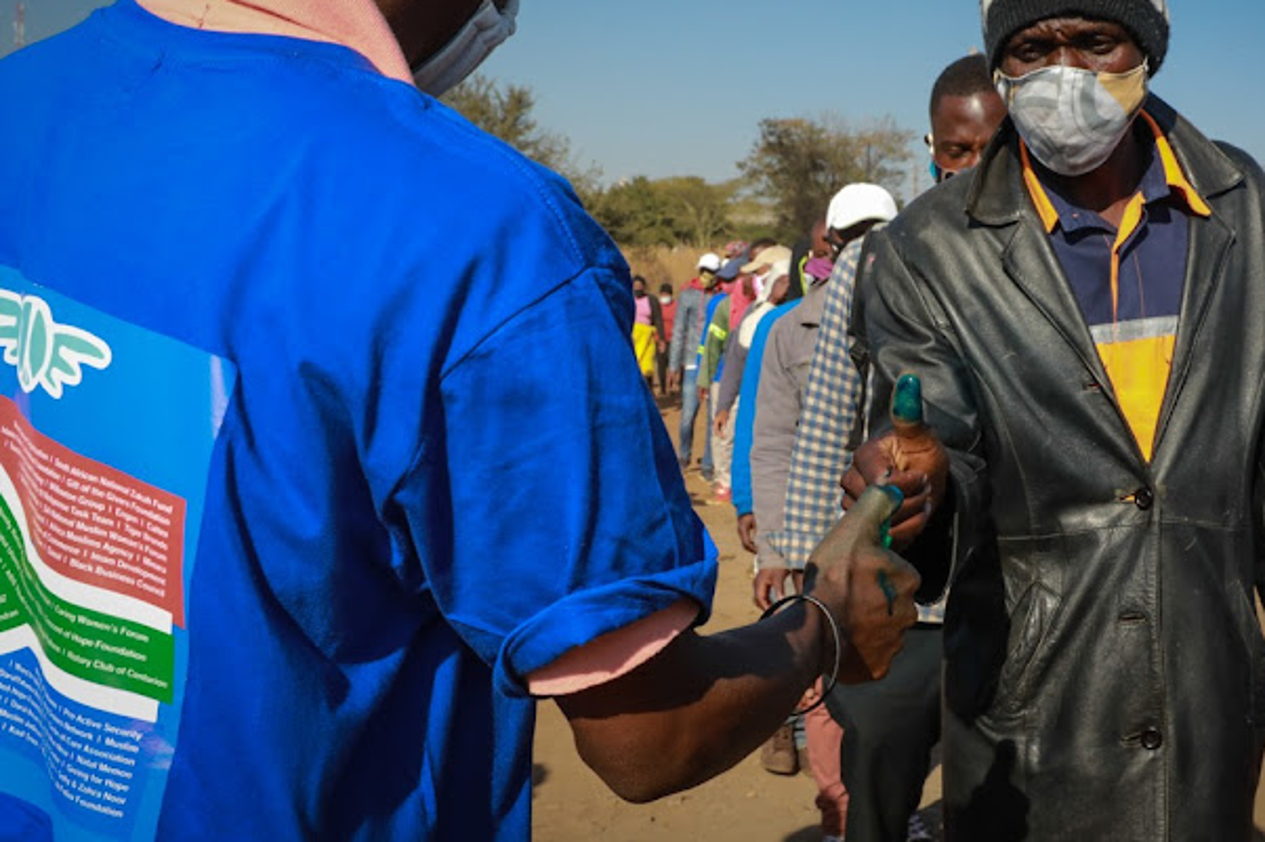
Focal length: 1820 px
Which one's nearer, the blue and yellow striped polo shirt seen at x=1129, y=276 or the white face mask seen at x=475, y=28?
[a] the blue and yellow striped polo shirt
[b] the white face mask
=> [b] the white face mask
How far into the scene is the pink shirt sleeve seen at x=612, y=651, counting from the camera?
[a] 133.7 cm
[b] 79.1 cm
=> [a] 133.7 cm
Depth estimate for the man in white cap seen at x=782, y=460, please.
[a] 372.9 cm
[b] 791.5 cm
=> [a] 372.9 cm
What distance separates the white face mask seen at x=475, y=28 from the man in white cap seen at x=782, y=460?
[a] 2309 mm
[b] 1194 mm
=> [a] 2309 mm
